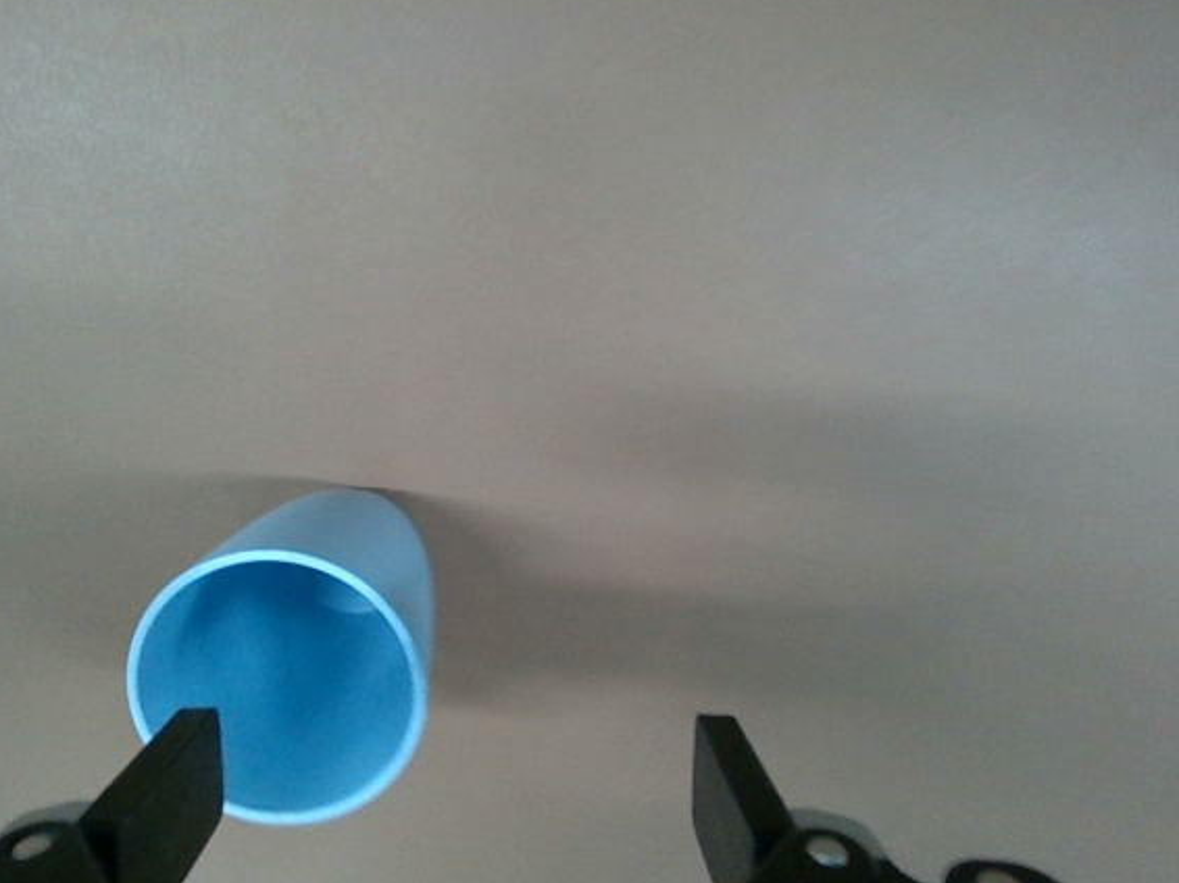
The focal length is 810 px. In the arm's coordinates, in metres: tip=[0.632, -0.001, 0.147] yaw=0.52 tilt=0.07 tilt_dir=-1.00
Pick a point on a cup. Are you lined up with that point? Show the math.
Cup: pixel (296, 632)
Spot straight below the gripper: (484, 524)
Offset right in the image ≈ -0.070 m
Offset up in the image ≈ -0.035 m
Image right, in the arm's axes = (cos(yaw), sin(yaw)) = (cos(0.52), sin(0.52)) = (0.868, 0.497)
Image up, in the arm's axes = (-sin(yaw), cos(yaw)) = (-0.497, 0.868)
Move = offset right × image right + offset up × image up = -0.070 × (0.868, 0.497) + (-0.035) × (-0.497, 0.868) = (-0.043, -0.065) m
New position = tip + move = (0.632, -0.001) + (-0.043, -0.065) = (0.589, -0.066) m
Distance to move = √((-0.043)² + (-0.065)²) = 0.078 m
Lined up (within 0.02 m)? 0.078 ≥ 0.02, so no
